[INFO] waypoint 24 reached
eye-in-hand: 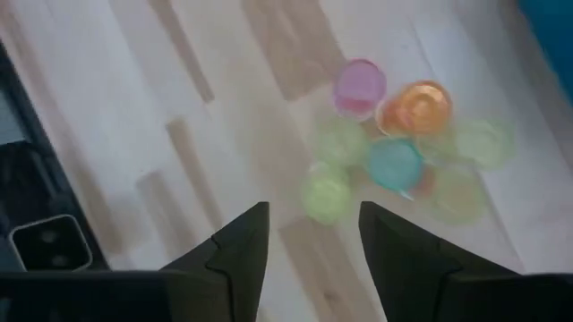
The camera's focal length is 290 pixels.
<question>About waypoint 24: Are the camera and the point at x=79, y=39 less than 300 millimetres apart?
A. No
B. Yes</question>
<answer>B</answer>
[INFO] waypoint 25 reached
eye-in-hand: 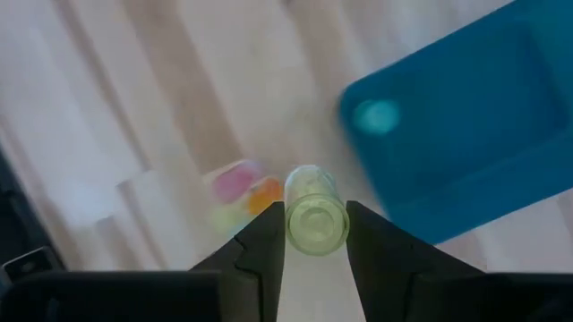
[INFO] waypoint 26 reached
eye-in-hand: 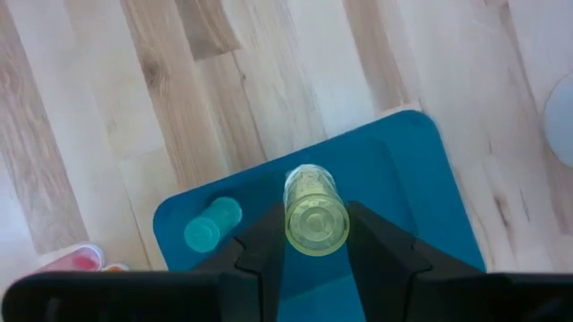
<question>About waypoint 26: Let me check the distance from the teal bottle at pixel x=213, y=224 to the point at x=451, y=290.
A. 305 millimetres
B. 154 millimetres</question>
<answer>B</answer>
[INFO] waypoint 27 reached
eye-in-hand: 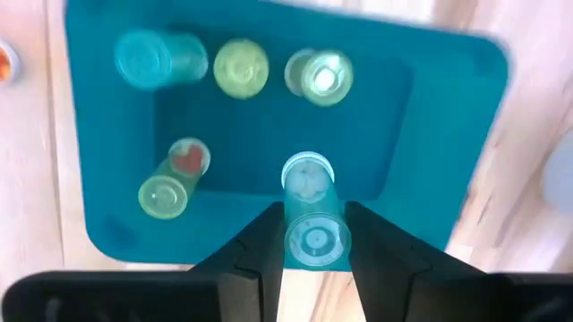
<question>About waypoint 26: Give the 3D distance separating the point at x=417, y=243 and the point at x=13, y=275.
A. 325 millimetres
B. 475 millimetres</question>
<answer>A</answer>
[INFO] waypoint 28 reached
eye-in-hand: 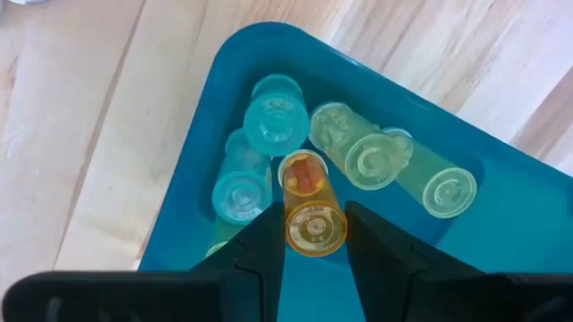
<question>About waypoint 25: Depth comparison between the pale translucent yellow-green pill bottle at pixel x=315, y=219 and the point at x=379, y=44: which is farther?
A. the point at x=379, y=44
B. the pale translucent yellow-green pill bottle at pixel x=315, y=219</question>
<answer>A</answer>
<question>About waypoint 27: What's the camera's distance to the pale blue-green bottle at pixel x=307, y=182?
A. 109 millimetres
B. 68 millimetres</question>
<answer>A</answer>
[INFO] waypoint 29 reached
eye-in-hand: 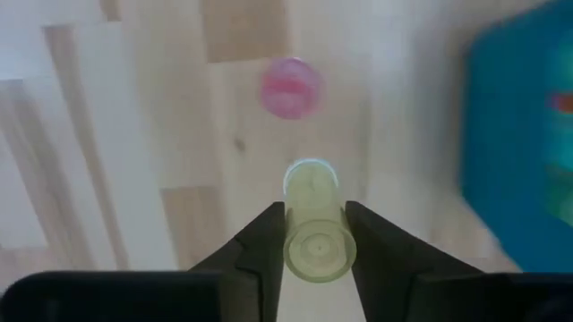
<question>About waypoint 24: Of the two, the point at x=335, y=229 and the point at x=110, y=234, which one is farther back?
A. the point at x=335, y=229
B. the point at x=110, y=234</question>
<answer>B</answer>
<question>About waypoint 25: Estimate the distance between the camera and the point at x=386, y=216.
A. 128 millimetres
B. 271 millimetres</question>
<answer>B</answer>
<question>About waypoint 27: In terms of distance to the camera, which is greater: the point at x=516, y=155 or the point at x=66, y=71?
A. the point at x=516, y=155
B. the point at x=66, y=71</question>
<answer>A</answer>
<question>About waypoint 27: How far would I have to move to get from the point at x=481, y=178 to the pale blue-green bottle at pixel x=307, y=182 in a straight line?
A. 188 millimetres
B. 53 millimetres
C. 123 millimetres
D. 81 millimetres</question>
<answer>A</answer>
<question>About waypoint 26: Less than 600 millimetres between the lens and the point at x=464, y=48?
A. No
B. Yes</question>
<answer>B</answer>
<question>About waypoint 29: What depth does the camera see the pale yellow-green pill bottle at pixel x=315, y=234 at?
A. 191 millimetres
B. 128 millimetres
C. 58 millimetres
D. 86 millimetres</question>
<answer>D</answer>
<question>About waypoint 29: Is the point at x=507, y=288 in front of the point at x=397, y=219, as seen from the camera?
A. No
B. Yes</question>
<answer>B</answer>
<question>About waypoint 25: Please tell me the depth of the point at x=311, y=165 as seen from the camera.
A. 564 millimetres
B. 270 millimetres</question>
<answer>B</answer>
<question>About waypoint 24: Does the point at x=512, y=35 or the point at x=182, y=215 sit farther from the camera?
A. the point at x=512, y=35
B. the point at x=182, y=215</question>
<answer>B</answer>
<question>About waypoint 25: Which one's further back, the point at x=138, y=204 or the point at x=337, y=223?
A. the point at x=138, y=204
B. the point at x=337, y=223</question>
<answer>A</answer>
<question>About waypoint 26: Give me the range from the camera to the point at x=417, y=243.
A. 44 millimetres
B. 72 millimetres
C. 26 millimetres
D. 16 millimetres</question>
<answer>B</answer>
